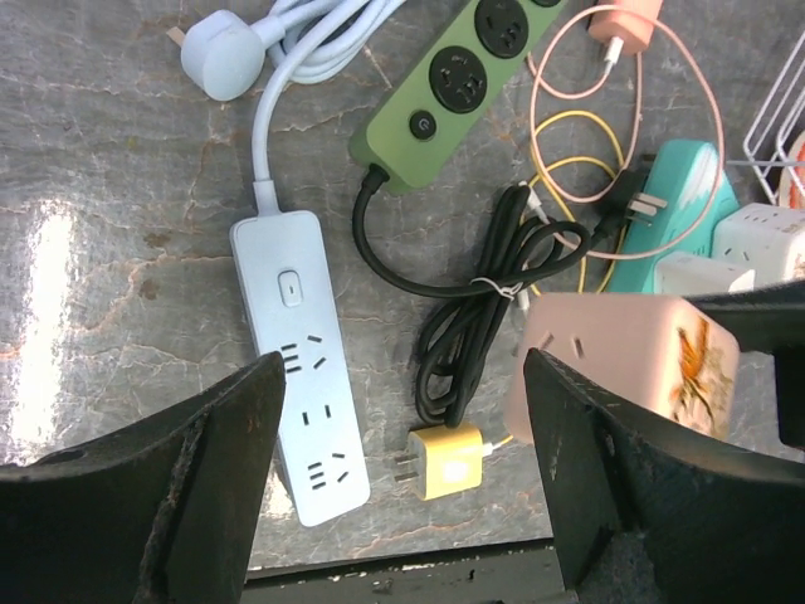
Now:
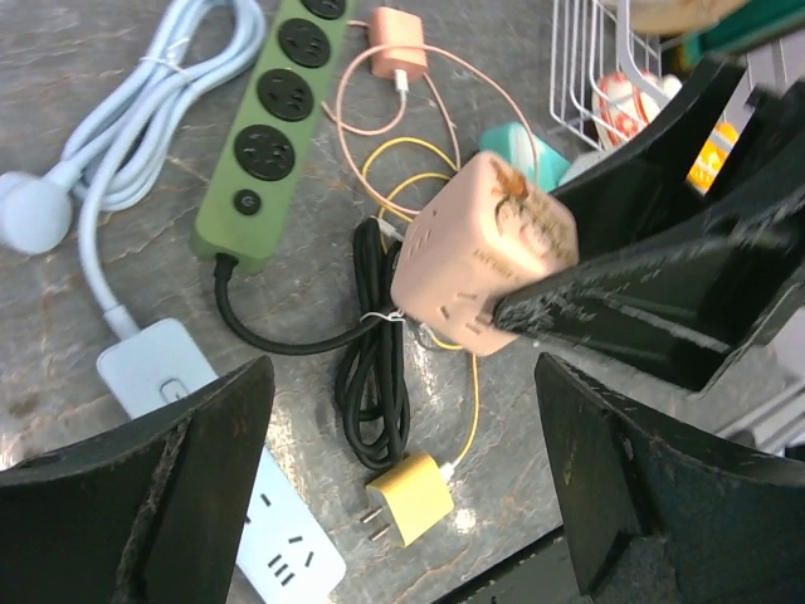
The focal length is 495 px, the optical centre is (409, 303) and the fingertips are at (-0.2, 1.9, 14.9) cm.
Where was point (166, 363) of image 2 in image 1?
[292, 252]
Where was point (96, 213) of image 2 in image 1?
[284, 81]
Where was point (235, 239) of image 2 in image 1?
[397, 158]
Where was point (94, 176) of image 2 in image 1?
[297, 43]
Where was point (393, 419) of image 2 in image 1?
[462, 385]
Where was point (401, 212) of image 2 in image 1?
[553, 188]
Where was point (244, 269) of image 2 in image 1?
[389, 188]
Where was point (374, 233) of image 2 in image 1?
[521, 204]
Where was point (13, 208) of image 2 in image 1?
[217, 49]
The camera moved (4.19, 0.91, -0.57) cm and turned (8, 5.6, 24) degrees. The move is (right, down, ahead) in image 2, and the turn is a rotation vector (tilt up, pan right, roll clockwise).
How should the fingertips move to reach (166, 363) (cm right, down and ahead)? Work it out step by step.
In image 1: (292, 252)
Lens distortion: small
With the camera's turn undone = (292, 252) rotated by (-8, -5.6, -24) degrees = (244, 383)
Disparity in x = 244 - 166 = 78 px
Pixels from centre = 244 - 409 = -165 px
Depth = (focal length * move right - pixels from centre * move ahead) / disparity = (495 * 4.19 - (-165) * (-0.57)) / 78 = (2074.05 - 94.05) / 78 = 1980 / 78 = 25.4 cm
Right of the camera = (x - centre x) * depth / focal length = (166 - 409) * 25.4 / 495 = -12.5 cm
Down from the camera = (y - centre y) * depth / focal length = (363 - 303) * 25.4 / 495 = 3.1 cm
Offset = (right, down, depth) - fingertips = (-12.5, 3.1, 25.4) - (-0.2, 1.9, 14.9) = (-12.3, 1.2, 10.5) cm
Between the fingers? no
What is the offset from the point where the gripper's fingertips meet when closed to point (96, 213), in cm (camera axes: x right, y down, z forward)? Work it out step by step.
In image 1: (284, 81)
Lens distortion: small
With the camera's turn undone = (284, 81) rotated by (-8, -5.6, -24) degrees = (173, 229)
Disparity in x = 173 - 96 = 77 px
Pixels from centre = 173 - 409 = -236 px
Depth = (focal length * move right - pixels from centre * move ahead) / disparity = (495 * 4.19 - (-236) * (-0.57)) / 77 = (2074.05 - 134.52) / 77 = 1939.53 / 77 = 25.2 cm
Right of the camera ~ -16.2 cm
Down from the camera ~ -4.7 cm
Offset = (right, down, depth) - fingertips = (-16.2, -4.7, 25.2) - (-0.2, 1.9, 14.9) = (-16.0, -6.6, 10.3) cm
Between the fingers? no
